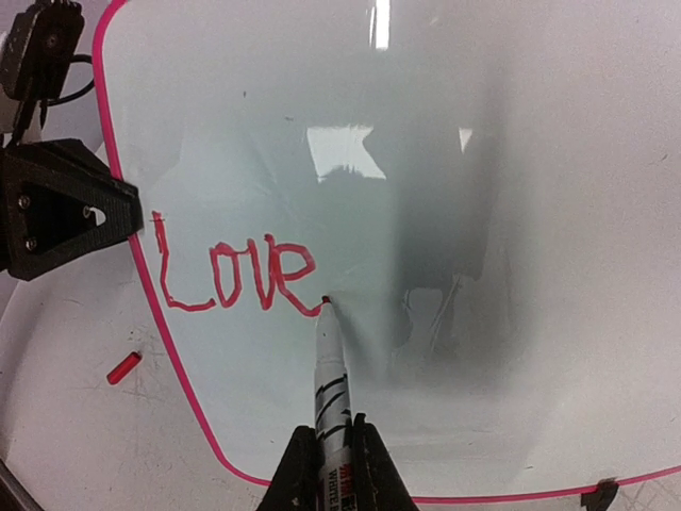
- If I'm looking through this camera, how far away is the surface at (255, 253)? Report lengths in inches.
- 5.6in
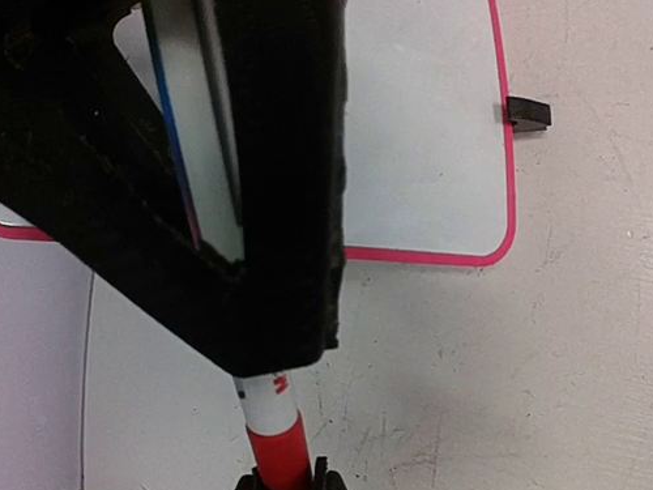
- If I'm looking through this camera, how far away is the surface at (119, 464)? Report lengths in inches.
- 20.3in
